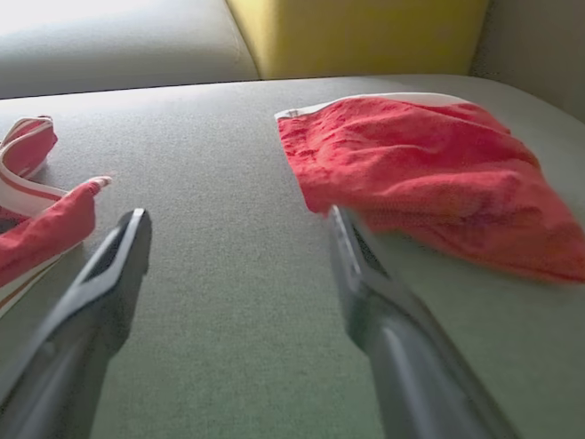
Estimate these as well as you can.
Seen from the camera, the red cloth at pixel (406, 162) lies at a depth of 0.274 metres.
The real-world length of the red cloth at pixel (406, 162) comes to approximately 0.191 metres.
